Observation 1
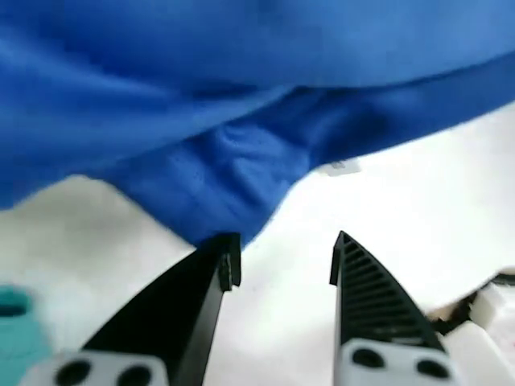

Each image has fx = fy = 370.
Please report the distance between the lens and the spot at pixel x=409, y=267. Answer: 18.5 cm
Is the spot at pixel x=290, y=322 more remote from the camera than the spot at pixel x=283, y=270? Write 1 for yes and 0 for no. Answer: 1
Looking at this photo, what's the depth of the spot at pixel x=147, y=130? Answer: 10.8 cm
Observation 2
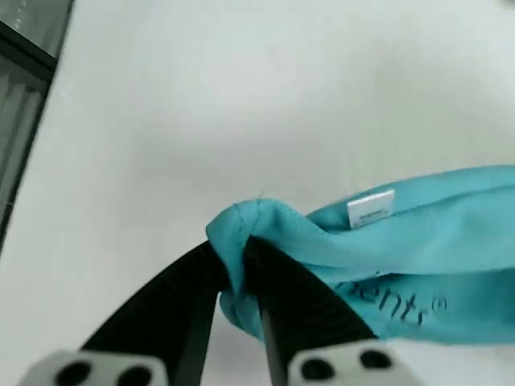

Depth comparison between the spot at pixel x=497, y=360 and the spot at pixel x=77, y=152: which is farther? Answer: the spot at pixel x=77, y=152
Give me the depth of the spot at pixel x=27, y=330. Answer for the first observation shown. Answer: 13.3 cm
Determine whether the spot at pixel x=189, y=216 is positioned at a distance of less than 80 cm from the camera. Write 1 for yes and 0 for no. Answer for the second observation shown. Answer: 1
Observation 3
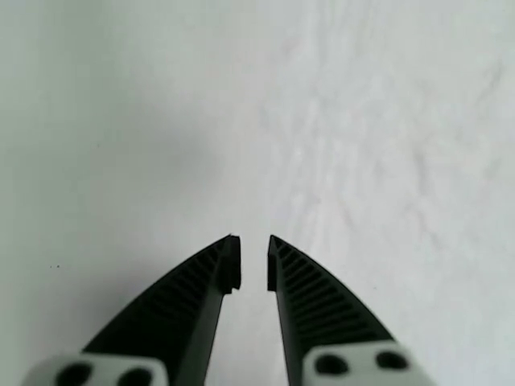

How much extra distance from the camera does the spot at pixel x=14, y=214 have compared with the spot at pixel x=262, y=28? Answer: 2.9 cm
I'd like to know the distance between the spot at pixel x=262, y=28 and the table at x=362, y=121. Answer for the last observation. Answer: 7.0 cm
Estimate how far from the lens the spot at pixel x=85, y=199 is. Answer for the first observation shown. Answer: 12.0 cm
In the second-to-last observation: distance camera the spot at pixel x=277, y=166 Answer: 35.0 cm
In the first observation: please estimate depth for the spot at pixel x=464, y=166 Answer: 15.3 cm
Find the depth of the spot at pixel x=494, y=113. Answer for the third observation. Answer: 17.6 cm
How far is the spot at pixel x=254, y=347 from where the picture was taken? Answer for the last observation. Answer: 20.3 cm
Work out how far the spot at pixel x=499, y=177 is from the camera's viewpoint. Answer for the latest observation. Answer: 17.8 cm
